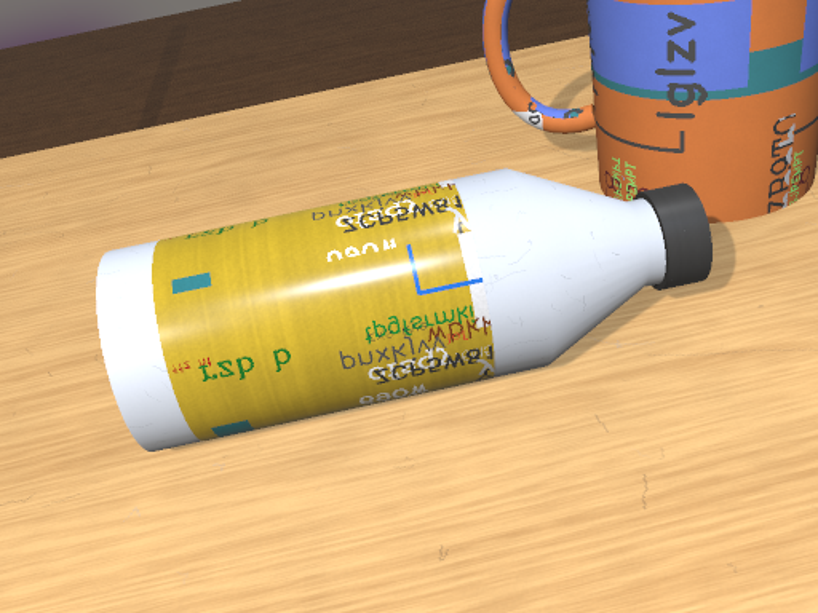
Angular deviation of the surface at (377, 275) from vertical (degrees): 43
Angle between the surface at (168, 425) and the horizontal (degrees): 74
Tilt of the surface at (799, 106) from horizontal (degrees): 89
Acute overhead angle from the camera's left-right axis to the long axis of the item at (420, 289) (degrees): 8
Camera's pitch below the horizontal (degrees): 32
